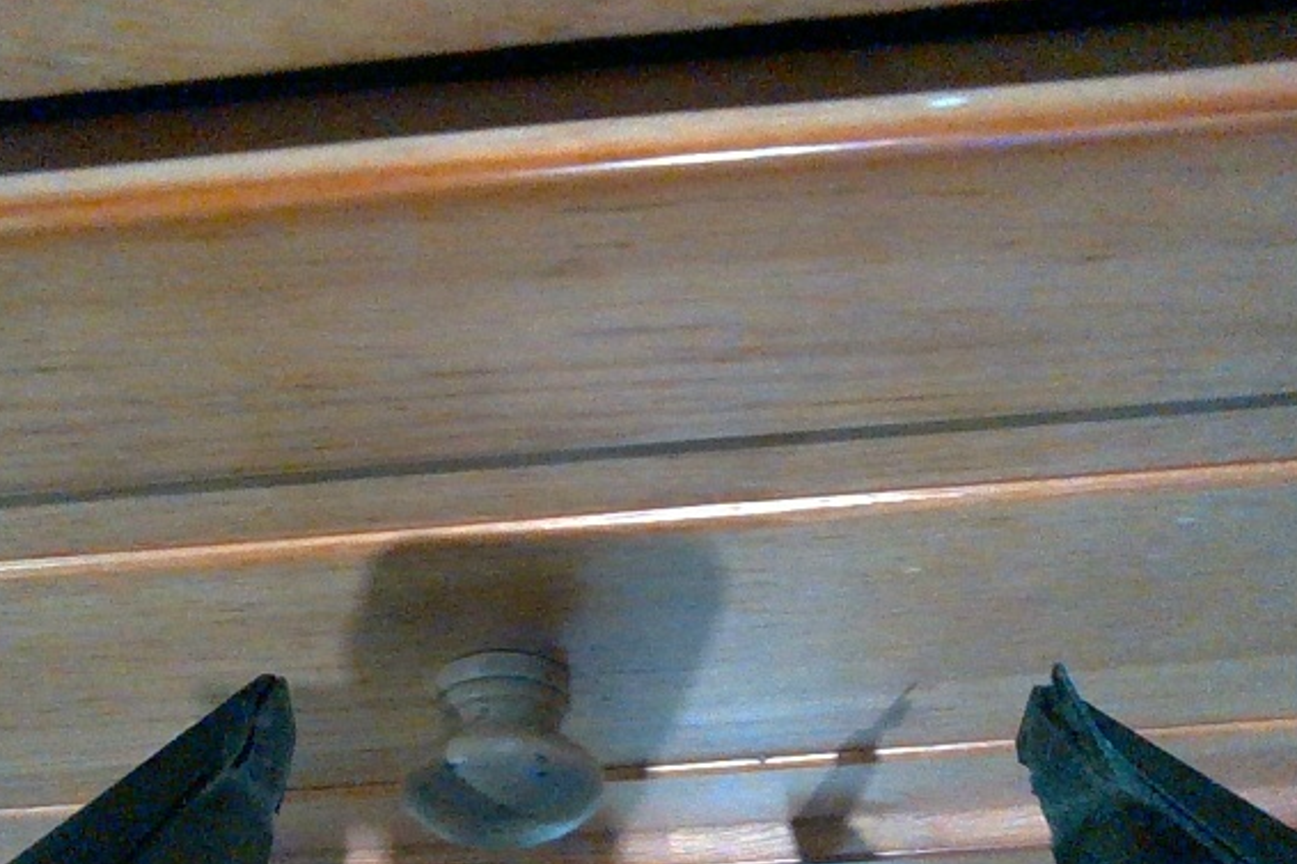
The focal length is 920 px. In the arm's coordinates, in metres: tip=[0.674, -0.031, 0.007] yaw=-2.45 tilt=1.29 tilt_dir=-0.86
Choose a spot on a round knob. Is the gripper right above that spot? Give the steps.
Round knob: at (507, 755)
Spot straight below the gripper: (652, 716)
Gap right in the picture ≈ -0.017 m
Gap up in the picture ≈ -0.004 m
Picture right, in the arm's axes = (cos(yaw), sin(yaw)) = (cos(-2.45), sin(-2.45)) = (-0.770, -0.638)
Picture up, in the arm's axes = (-sin(yaw), cos(yaw)) = (0.638, -0.770)
Move = gap right * picture right + gap up * picture up = -0.017 * (-0.770, -0.638) + (-0.004) * (0.638, -0.770) = (0.011, 0.014) m
Target = tip + move = (0.674, -0.031) + (0.011, 0.014) = (0.685, -0.017) m
Distance to move = sqrt(0.011^2 + 0.014^2) = 0.018 m
Lined up (within 0.02 m)? 0.018 < 0.02, so yes
